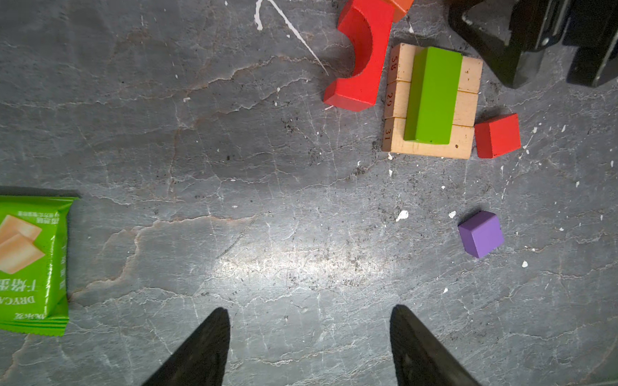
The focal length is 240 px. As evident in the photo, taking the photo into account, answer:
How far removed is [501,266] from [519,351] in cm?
10.9

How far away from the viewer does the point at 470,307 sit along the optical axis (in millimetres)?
244

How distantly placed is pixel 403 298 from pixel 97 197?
0.838ft

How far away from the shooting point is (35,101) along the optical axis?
14.4 centimetres

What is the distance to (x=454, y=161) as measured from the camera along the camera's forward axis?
0.697 ft

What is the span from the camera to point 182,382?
65 millimetres

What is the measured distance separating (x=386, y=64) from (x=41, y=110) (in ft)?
0.77

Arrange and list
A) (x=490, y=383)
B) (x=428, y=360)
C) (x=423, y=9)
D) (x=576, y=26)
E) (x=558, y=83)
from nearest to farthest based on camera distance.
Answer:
(x=428, y=360), (x=576, y=26), (x=423, y=9), (x=558, y=83), (x=490, y=383)

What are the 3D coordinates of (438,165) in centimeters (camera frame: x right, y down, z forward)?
(11.5, -2.4, 20.9)

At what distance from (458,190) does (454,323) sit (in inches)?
5.11

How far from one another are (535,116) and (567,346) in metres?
0.27

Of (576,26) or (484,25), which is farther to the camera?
(484,25)

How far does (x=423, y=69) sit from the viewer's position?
164 millimetres

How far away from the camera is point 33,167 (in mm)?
150

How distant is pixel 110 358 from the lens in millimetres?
178

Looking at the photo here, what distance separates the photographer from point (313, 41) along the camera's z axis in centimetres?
17.0

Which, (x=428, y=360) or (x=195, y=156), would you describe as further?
(x=195, y=156)

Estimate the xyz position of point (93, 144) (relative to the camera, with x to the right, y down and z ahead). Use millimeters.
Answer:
(-140, -30, 154)

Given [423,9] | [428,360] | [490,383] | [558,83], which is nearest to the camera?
[428,360]

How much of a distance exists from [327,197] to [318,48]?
10.5 cm

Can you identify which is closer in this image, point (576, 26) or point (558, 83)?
point (576, 26)

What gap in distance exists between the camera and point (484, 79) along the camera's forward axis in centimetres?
20.6

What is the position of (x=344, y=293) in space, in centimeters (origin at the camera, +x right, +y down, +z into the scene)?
(3.2, 8.2, 21.0)
